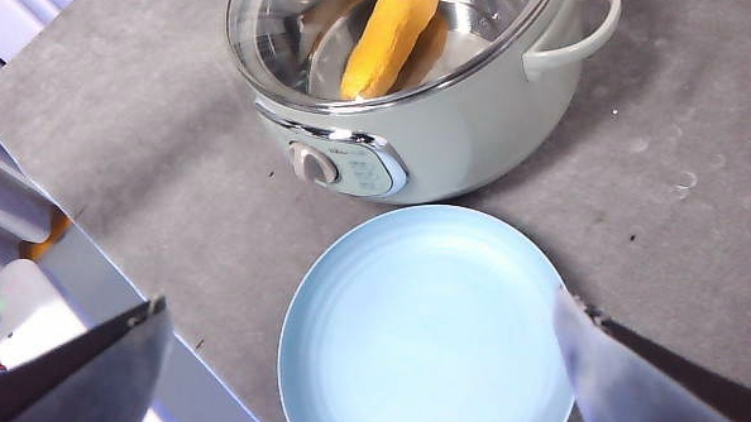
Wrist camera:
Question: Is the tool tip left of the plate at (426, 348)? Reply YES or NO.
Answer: YES

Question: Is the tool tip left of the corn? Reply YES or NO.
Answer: YES

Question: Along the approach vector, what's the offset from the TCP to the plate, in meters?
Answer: 0.211 m

